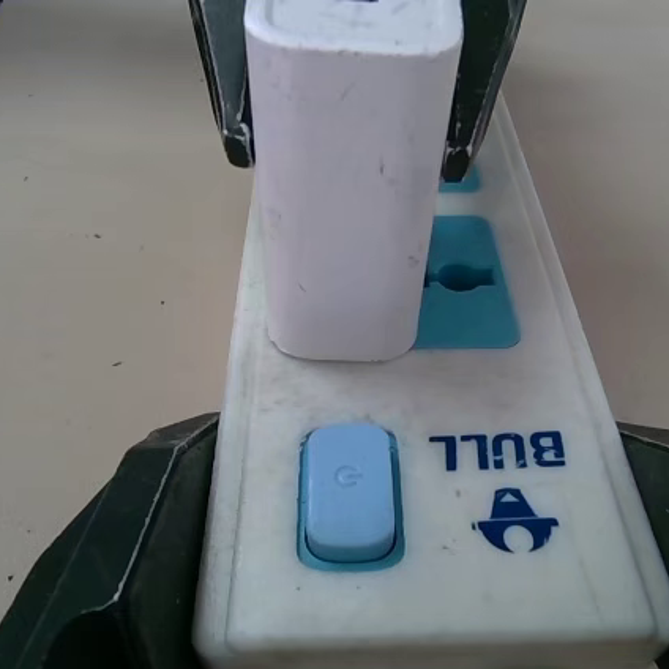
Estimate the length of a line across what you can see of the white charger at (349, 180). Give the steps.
True size ≈ 2.3 cm
Endpoints: (256, 180), (439, 180)
Size in pixels = 439 − 256 = 183 px
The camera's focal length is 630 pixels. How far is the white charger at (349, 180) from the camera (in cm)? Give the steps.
Distance from the camera = focal length × true size / size in pixels = 630 × 2.3 / 183 = 7.9 cm
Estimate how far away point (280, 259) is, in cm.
8.4
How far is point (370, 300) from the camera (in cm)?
8.7
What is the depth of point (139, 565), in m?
0.06
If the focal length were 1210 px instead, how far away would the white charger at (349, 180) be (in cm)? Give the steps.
Distance from the camera = focal length × true size / size in pixels = 1210 × 2.3 / 183 = 15.2 cm
